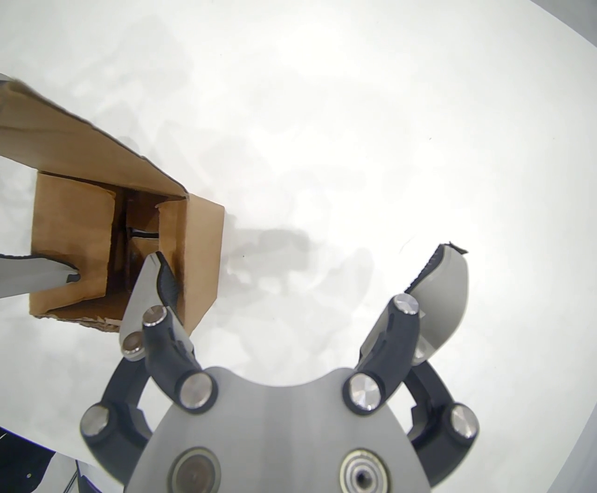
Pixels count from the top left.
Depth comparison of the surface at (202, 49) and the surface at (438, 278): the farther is the surface at (202, 49).
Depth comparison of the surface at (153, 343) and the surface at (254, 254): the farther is the surface at (254, 254).
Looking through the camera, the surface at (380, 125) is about 0.188m away.
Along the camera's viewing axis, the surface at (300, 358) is 0.199m out.
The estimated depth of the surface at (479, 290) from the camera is 0.203m.
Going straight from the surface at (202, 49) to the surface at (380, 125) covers 0.163m.
